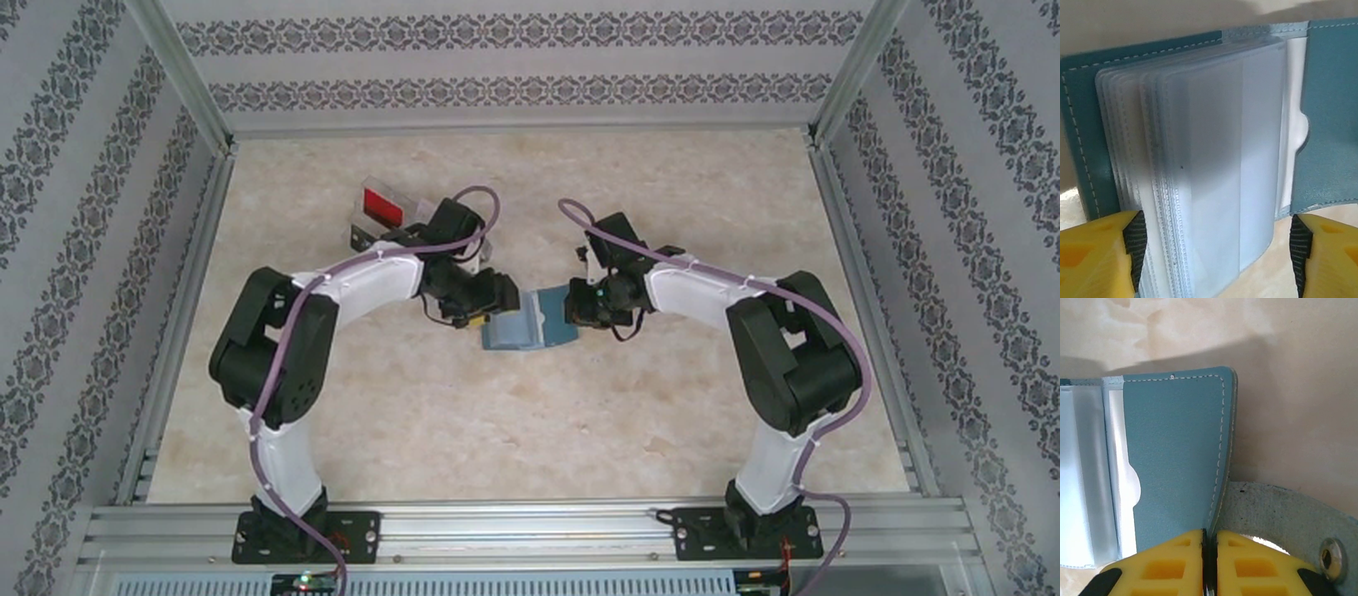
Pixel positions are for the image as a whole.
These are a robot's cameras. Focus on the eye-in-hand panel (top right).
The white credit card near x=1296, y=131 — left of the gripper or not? Nope.
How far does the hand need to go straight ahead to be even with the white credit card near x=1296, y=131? 5.7 cm.
